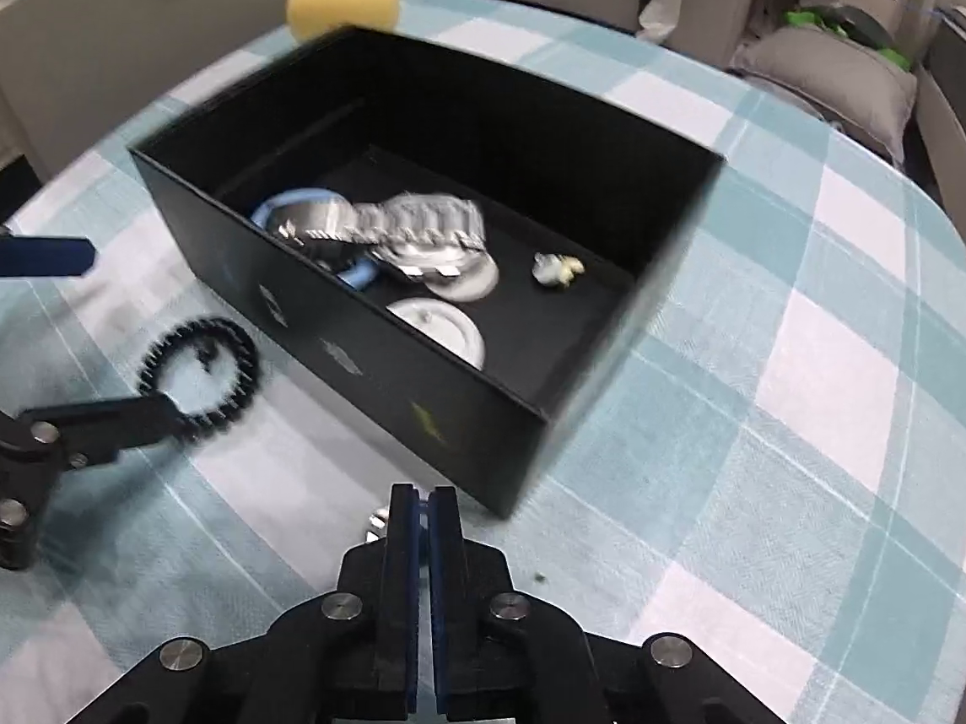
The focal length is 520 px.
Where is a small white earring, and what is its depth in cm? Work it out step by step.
Location: (555, 267)
Edges: (531, 270), (584, 270)
Size in the image = 584 - 531 = 53 px
Physical size ~ 2.1 cm
Depth = focal length * physical size / size in the image = 520 * 2.1 / 53 = 20.6 cm
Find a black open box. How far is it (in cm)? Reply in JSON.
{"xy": [406, 363], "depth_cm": 12.0}
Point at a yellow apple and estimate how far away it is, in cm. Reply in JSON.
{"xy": [344, 2], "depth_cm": 26.3}
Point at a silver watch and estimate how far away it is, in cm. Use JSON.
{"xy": [406, 228], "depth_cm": 19.7}
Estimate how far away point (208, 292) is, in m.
0.212
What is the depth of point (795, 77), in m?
0.848
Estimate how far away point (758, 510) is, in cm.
14.9
